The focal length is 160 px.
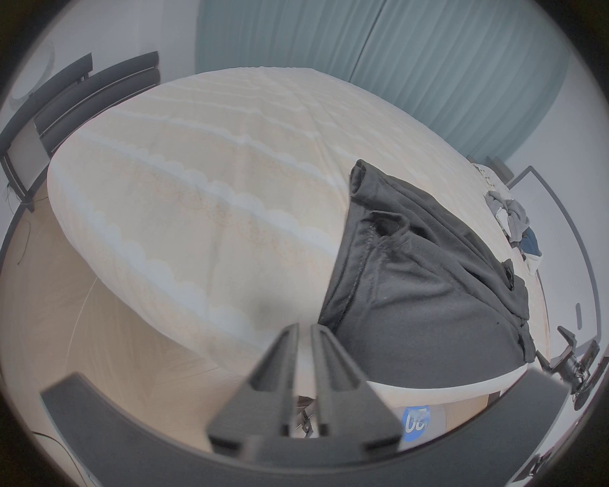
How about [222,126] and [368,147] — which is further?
[368,147]

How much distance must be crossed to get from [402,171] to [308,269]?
243 millimetres

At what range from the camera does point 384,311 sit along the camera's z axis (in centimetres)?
9.8

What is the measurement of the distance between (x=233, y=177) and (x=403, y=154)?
0.319 meters

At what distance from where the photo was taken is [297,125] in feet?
0.683

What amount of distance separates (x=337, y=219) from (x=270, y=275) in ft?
0.249

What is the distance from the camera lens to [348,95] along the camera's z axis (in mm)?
450

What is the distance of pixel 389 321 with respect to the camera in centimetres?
9.9

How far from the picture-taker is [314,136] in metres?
0.202

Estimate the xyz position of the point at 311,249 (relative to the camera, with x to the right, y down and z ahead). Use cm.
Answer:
(0.6, 0.4, 11.8)

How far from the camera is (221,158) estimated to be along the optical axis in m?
0.137

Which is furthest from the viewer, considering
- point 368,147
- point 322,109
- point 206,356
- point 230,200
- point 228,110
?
point 322,109

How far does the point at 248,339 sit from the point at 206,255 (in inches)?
2.24

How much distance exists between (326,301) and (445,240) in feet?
0.584

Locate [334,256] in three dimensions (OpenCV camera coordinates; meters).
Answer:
(0.023, 0.010, 0.121)

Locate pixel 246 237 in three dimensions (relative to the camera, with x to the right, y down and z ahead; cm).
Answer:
(-3.9, -0.5, 10.8)

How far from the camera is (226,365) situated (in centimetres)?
8.0

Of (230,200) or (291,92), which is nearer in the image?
(230,200)

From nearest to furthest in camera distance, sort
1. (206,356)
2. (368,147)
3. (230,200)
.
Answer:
(206,356), (230,200), (368,147)

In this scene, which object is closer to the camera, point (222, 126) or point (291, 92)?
point (222, 126)

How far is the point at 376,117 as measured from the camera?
372 millimetres

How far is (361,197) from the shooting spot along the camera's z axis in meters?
0.143

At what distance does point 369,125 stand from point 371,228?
1.059 feet
